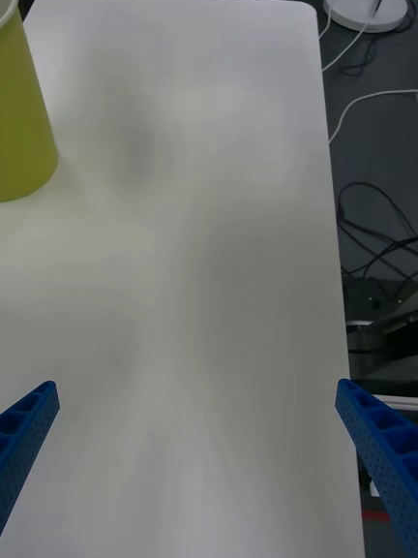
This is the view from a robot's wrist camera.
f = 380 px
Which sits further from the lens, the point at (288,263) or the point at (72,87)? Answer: point at (72,87)
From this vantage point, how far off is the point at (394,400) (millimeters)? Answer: 884
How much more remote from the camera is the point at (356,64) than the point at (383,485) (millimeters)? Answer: 1927
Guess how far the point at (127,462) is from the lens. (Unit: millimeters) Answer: 400
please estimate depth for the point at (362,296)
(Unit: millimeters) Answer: 1195
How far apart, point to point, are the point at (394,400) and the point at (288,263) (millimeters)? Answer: 582
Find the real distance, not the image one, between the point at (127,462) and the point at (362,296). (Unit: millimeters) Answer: 986
